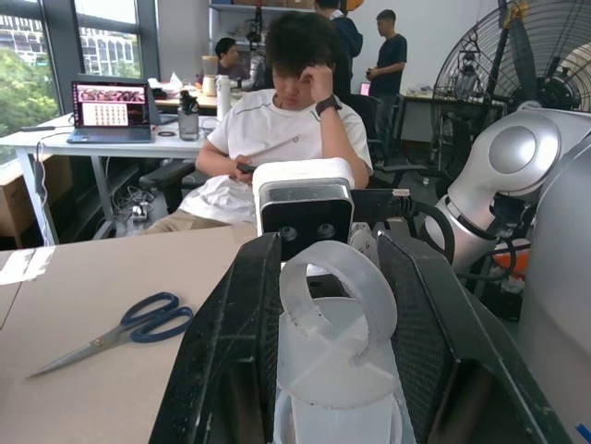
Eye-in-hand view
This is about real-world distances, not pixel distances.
(1) The spot at pixel (516, 203) is how far from the spot at pixel (273, 103)? No need to be exact. Reply in plain English.
Solution: Straight-line distance, the spot at pixel (273, 103) to the spot at pixel (516, 203): 956 millimeters.
(2) Find the distance between the spot at pixel (261, 111) and the camera. No need to be exact. Answer in a sentence.
Solution: Looking through the camera, the spot at pixel (261, 111) is about 1135 millimeters away.
(3) Find the depth of the spot at pixel (273, 103). No need to be exact. Answer in a sentence.
Solution: The camera sees the spot at pixel (273, 103) at a depth of 1144 millimeters.
